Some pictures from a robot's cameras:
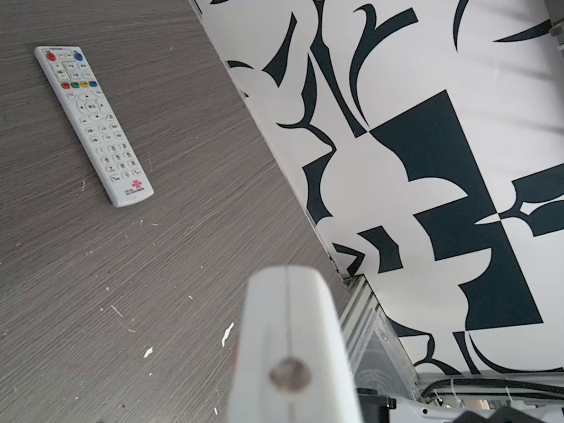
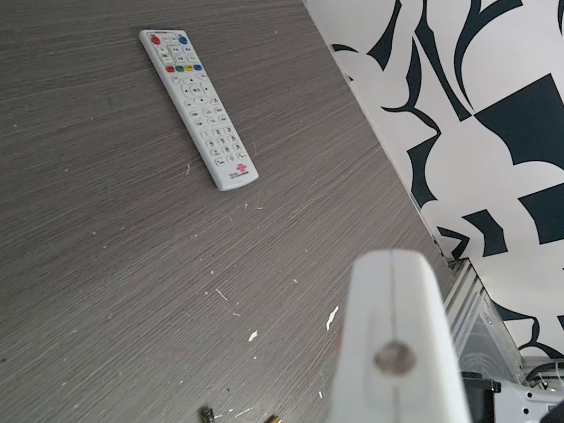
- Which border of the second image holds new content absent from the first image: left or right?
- left
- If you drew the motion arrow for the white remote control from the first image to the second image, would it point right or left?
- right
